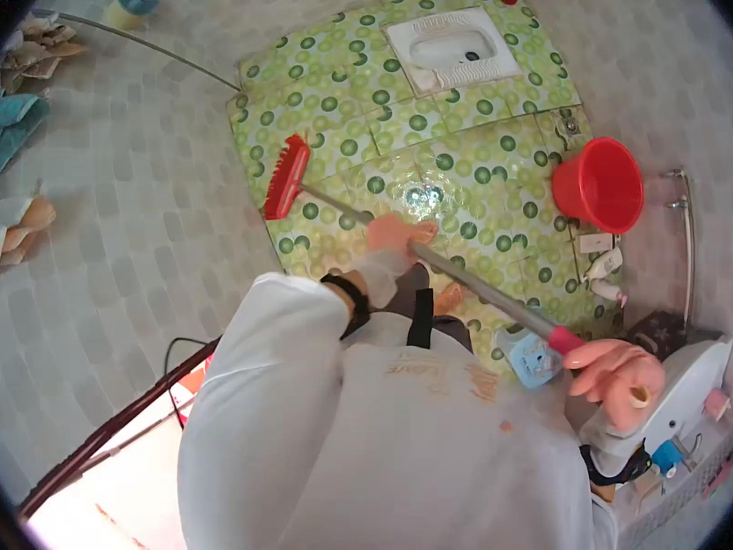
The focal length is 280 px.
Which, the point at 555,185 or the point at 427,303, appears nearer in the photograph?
the point at 427,303

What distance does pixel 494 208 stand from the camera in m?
1.08

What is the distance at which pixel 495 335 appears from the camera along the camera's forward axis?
118.1 centimetres

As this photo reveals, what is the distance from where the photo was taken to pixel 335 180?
3.734 feet

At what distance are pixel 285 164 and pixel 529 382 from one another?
1442mm

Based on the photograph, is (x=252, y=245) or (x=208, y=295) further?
(x=252, y=245)

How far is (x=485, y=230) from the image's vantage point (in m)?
1.10

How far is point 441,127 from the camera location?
1021 mm

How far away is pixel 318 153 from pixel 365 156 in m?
0.20

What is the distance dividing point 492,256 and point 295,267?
88.1 centimetres

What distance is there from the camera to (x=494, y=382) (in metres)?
0.21

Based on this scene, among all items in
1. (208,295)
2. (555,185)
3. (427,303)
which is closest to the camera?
(427,303)

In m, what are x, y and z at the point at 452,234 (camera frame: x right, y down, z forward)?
(0.361, -0.168, 1.136)

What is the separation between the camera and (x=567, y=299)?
3.575 ft

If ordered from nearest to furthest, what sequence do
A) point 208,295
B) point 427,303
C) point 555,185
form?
point 427,303 → point 208,295 → point 555,185

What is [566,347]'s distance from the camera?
22.0 cm

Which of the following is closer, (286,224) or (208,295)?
(208,295)

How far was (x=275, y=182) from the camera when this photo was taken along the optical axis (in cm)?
115.8

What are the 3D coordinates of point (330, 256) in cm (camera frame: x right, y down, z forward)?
(-15.9, -8.0, 122.5)

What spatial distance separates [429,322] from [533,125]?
112.8cm

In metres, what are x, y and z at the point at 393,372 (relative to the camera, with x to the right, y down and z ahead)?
(0.021, 0.076, 0.209)

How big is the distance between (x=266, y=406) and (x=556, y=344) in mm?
265

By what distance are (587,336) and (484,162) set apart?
1.04m
